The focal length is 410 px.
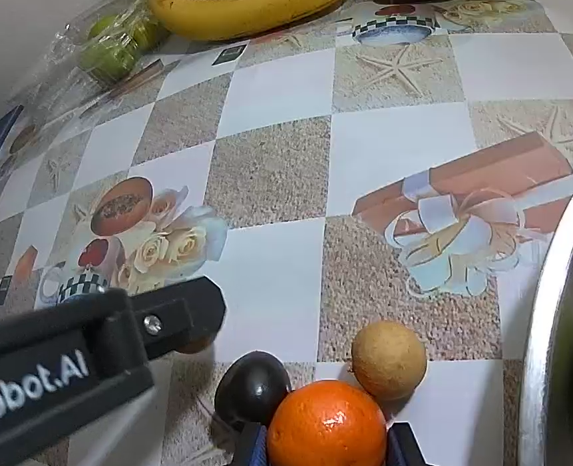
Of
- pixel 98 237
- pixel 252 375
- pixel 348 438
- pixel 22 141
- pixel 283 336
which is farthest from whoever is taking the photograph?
pixel 22 141

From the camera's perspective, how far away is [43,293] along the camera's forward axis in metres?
0.234

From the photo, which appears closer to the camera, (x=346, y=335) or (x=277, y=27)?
(x=346, y=335)

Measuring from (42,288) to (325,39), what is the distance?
238 mm

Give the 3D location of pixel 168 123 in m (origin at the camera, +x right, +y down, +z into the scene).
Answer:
(-0.078, -0.075, 0.257)

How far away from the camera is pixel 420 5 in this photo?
0.233 metres

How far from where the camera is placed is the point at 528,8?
0.201 meters

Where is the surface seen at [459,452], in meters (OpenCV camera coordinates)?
(0.055, 0.067, 0.107)

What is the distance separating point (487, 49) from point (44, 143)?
37.9 cm

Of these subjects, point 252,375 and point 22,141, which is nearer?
point 252,375

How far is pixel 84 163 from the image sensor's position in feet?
0.933

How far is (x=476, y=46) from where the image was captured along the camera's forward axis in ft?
0.633

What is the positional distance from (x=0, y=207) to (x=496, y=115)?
0.407 m

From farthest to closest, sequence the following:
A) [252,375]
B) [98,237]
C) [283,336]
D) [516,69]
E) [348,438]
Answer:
[98,237] → [516,69] → [283,336] → [252,375] → [348,438]

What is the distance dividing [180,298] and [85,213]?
17.8 centimetres

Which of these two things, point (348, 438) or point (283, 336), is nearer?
point (348, 438)

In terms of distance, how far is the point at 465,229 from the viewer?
144mm

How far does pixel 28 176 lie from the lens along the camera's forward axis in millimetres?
328

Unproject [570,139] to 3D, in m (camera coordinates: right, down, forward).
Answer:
(0.121, -0.049, 0.145)

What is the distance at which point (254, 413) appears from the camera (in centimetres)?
12.0

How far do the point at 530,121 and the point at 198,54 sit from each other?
0.799 ft

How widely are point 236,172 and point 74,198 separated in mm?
142

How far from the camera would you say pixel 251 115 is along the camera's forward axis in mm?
223
